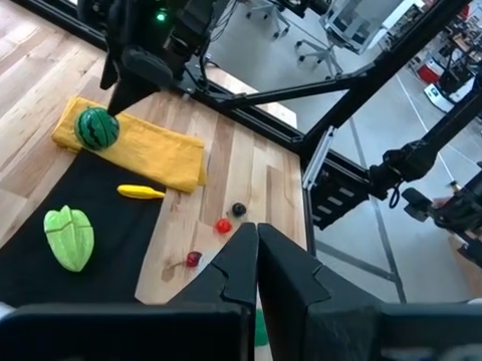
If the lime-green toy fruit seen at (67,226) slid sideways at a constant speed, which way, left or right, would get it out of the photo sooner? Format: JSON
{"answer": "left"}
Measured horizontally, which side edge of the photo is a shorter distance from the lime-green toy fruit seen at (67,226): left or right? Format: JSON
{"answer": "left"}
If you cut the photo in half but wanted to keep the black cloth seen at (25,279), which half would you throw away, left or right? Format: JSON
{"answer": "right"}
